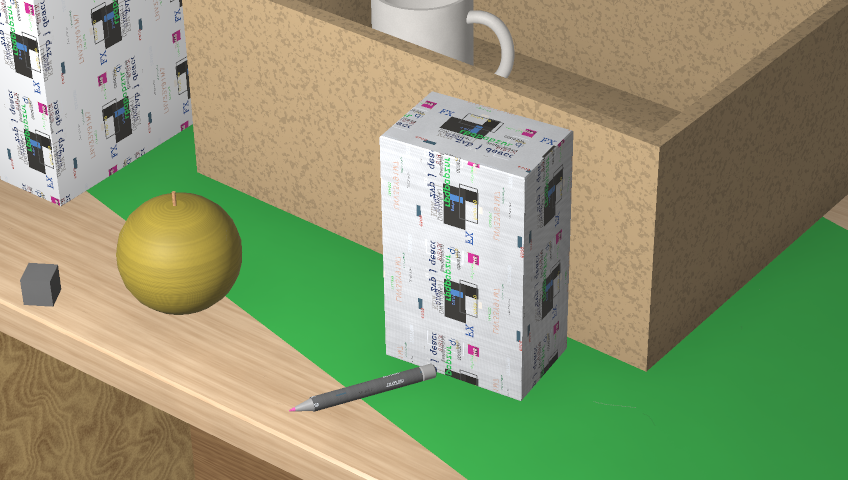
Prompt: I'd like the distance from the camera to the pen near (367,388).
(a) 1.31 metres
(b) 4.93 metres
(c) 0.68 metres
(d) 2.54 metres
Response: (a) 1.31 metres

Prompt: From where this photo was taken, how far away is the box near (476,242)?
(a) 1.26 metres
(b) 0.85 metres
(c) 1.87 metres
Response: (a) 1.26 metres

Prompt: Could you work out the distance between the pen near (367,388) and the box near (476,242)?
(a) 0.36 metres
(b) 0.62 metres
(c) 0.21 metres
(d) 0.13 metres
Response: (d) 0.13 metres

Prompt: Compare the depth of the spot at pixel (495,362) and the spot at pixel (184,132); which is closer to the camera?
(a) the spot at pixel (495,362)
(b) the spot at pixel (184,132)
Response: (a) the spot at pixel (495,362)

Prompt: camera to the cube near (40,284) distance pls
(a) 0.65 metres
(b) 1.39 metres
(c) 2.99 metres
Response: (b) 1.39 metres

